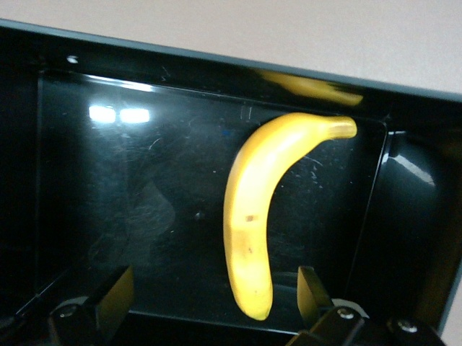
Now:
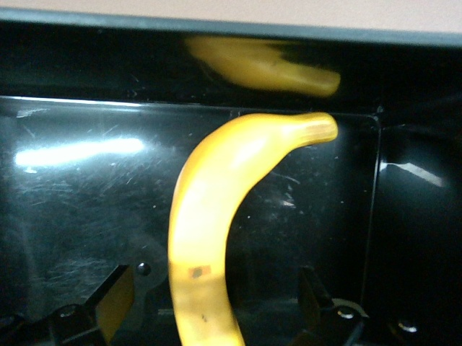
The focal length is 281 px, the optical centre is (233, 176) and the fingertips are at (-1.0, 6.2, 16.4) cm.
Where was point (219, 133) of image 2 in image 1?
[274, 124]
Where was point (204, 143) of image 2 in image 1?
[263, 130]
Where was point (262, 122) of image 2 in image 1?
[305, 120]
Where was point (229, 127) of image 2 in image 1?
[281, 121]
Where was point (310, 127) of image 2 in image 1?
[338, 126]
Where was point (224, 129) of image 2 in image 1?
[278, 122]
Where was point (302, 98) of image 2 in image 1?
[334, 104]
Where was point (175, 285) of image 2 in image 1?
[234, 224]
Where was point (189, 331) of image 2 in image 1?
[239, 258]
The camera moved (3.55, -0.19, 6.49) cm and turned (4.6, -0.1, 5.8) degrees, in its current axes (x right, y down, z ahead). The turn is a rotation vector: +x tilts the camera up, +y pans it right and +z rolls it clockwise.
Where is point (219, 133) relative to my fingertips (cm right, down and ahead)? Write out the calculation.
Match in image 1: (274, 124)
Lens distortion: small
With the camera's turn undone = (274, 124) rotated by (-4.6, 0.1, -5.8) degrees = (270, 143)
Shift in x = 270 - 219 = 51 px
Pixels from centre = 270 - 233 = 37 px
Depth = (focal length * move right - pixels from centre * move ahead) / shift = (281 * 3.55 - 37 * 6.49) / 51 = (997.55 - 240.13) / 51 = 757.42 / 51 = 14.9 cm
Right of the camera = (x - centre x) * depth / focal length = (219 - 233) * 14.9 / 281 = -0.7 cm
Down from the camera = (y - centre y) * depth / focal length = (133 - 176) * 14.9 / 281 = -2.3 cm
Offset = (right, down, depth) - fingertips = (-0.7, -2.3, 14.9) - (-1.0, 6.2, 16.4) = (0.3, -8.5, -1.5) cm
Between the fingers? no
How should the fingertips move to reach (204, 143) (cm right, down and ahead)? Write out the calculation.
Match in image 1: (263, 130)
Lens distortion: small
With the camera's turn undone = (263, 130) rotated by (-4.6, 0.1, -5.8) degrees = (260, 150)
Shift in x = 260 - 204 = 56 px
Pixels from centre = 260 - 233 = 27 px
Depth = (focal length * move right - pixels from centre * move ahead) / shift = (281 * 3.55 - 27 * 6.49) / 56 = (997.55 - 175.23) / 56 = 822.32 / 56 = 14.7 cm
Right of the camera = (x - centre x) * depth / focal length = (204 - 233) * 14.7 / 281 = -1.5 cm
Down from the camera = (y - centre y) * depth / focal length = (143 - 176) * 14.7 / 281 = -1.7 cm
Offset = (right, down, depth) - fingertips = (-1.5, -1.7, 14.7) - (-1.0, 6.2, 16.4) = (-0.5, -7.9, -1.7) cm
Between the fingers? no
